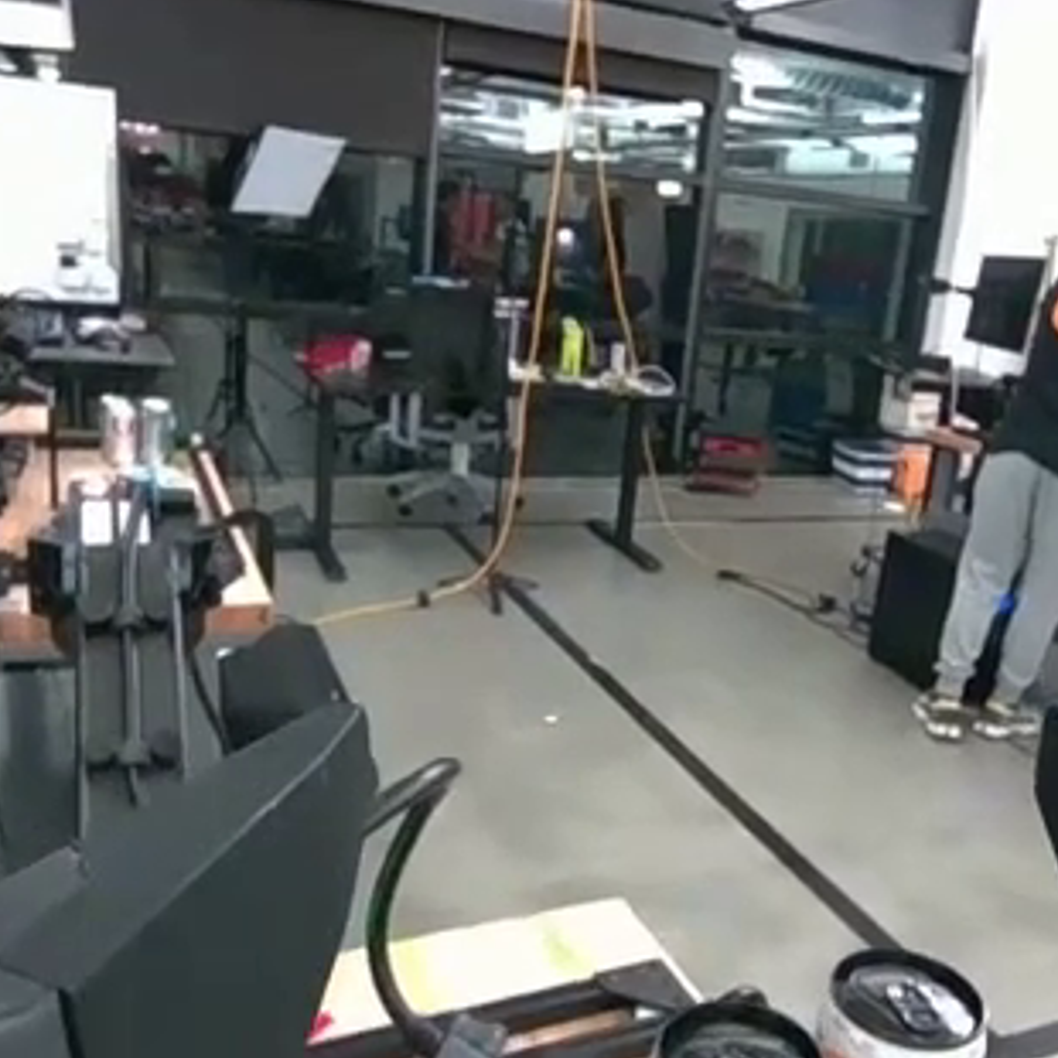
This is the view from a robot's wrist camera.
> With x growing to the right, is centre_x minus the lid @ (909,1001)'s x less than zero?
yes
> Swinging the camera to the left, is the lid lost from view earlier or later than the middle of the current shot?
earlier
